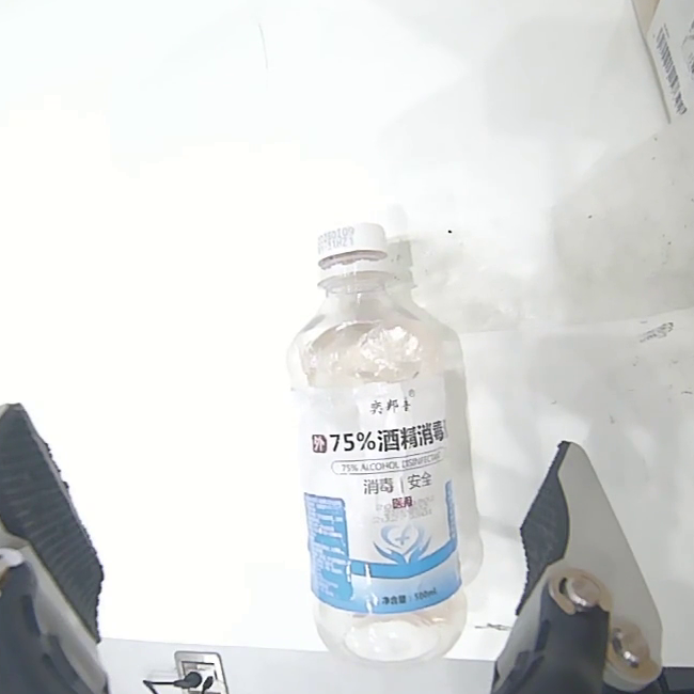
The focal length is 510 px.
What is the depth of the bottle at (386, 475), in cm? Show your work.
Real size ≈ 17.4 cm
Edges: (362, 223), (405, 661)
Size in pixels = √((405 − 362)² + (661 − 223)²) = 440 px
Depth = focal length × real size ÷ size in pixels = 510 × 17.4 ÷ 440 = 20.2 cm
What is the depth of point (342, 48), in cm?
23.2
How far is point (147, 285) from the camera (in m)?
0.289
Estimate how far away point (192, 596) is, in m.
0.308
